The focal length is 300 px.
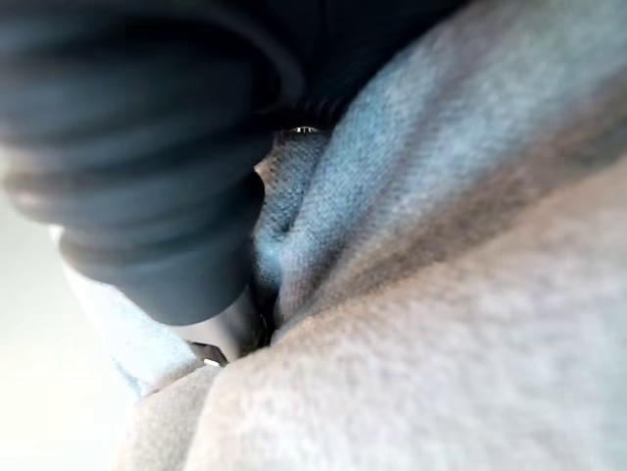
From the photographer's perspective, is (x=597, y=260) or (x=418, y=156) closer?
(x=597, y=260)

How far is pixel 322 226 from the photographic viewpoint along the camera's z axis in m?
0.07

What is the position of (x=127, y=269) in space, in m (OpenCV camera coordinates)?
(-0.035, 0.004, 0.057)

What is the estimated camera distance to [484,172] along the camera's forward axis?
0.06 metres

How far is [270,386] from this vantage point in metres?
0.06

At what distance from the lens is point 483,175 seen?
0.200 feet

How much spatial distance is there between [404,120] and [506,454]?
0.207 feet

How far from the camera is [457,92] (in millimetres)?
61

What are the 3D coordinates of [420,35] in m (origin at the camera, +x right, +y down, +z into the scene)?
(0.024, -0.044, 0.062)

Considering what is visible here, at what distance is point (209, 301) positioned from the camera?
0.235 ft

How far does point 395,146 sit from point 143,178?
0.175 ft

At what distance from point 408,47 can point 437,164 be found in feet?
0.09

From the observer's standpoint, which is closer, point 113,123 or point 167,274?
point 113,123

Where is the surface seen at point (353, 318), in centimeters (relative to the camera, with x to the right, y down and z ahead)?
(0.9, 1.4, 5.8)

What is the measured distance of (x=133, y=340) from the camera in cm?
11.1

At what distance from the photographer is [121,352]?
0.373 ft

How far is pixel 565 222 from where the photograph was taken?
41mm

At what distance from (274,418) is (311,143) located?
6.1cm

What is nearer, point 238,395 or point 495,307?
point 495,307

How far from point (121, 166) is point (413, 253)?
0.190ft

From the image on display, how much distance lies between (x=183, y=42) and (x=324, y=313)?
0.06m
